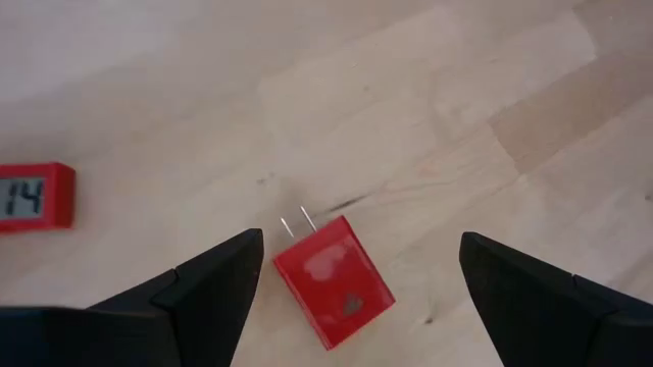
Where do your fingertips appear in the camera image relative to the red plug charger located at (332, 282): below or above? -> above
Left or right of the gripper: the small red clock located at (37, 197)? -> left
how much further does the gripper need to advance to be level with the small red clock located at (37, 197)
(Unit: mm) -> approximately 60 mm
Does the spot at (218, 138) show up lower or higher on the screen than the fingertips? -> higher
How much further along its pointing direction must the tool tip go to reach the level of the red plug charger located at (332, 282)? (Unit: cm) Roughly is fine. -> approximately 5 cm
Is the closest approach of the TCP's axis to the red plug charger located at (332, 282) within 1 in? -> no
